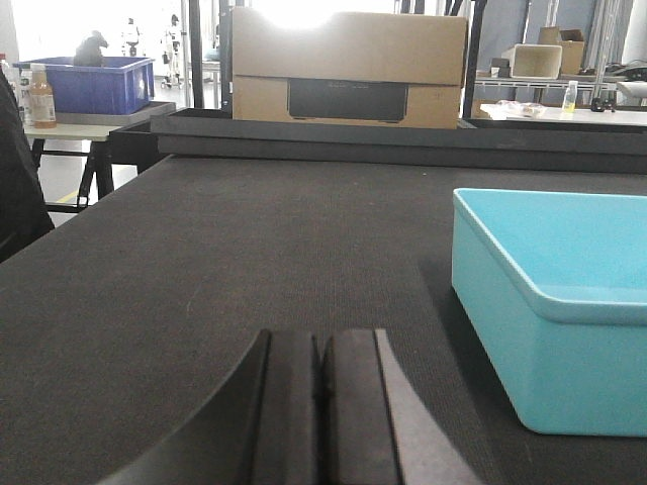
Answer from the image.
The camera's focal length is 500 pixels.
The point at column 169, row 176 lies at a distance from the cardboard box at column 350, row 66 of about 42.1 cm.
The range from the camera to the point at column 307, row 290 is 49.4 cm.
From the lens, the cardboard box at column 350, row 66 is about 101.0 cm away.
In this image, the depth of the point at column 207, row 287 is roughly 49.2 cm.
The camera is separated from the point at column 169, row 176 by 89.8 cm.
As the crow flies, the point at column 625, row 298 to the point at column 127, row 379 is 46.6 cm.
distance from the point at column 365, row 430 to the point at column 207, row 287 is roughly 43.1 cm
